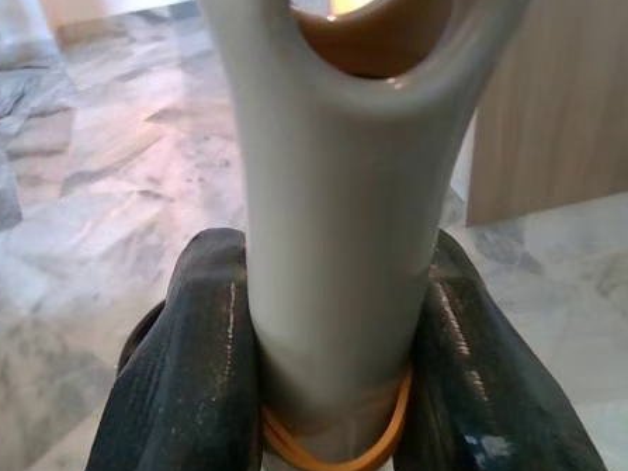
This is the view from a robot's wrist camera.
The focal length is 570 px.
How far into the scene is point 623,343, counting from the camera? (Unit: mm) Roughly is fine.
1014
Estimate how far from the lens point 274,301 is. (Unit: mm) Roughly is fine.
61
Point 84,291 — depth? (Unit: mm) Roughly is fine.
1226
Quick one: point 128,263 or point 308,326, which is farther out from the camera?
point 128,263
Give the depth of point 113,265 relative to the camera. (Unit: mm) Roughly is fine.
1292
How far from the camera would you say point 389,346 is? (Unit: mm) Roughly is fine.
64
Roughly how far is point 623,343 from point 389,346 in the actual scene? (Unit: mm) Roughly is fine.
1094
